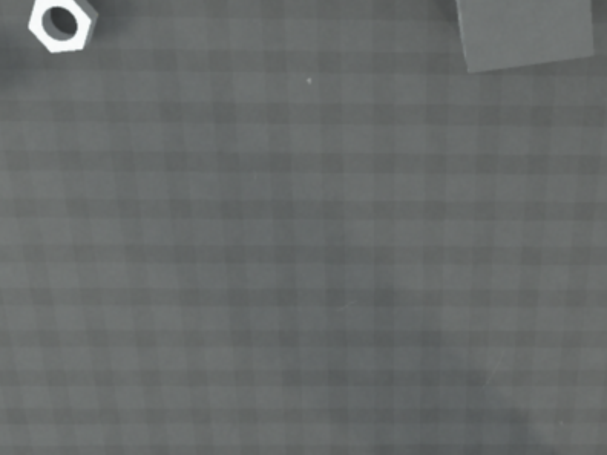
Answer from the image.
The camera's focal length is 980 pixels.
how far between the spot at (219, 54) and the spot at (48, 219)
Answer in inches. Just the number.
4

I'd like the distance from the camera to the nut @ (48, 28). Answer in inches. Just the number.
14

Estimate the camera's range to the spot at (48, 219). Answer in inches. Just the number.
16

how far is it the spot at (186, 66) to the nut @ (48, 28)
Answer in inches. Just the number.
2

distance the spot at (72, 253) and the spot at (218, 57)
Answer in inches. Just the number.
4

The spot at (218, 57) is how far from the camera, in inches? Just the number.
15

Distance from the spot at (416, 253) to the spot at (429, 350), in inches? Just the number.
2

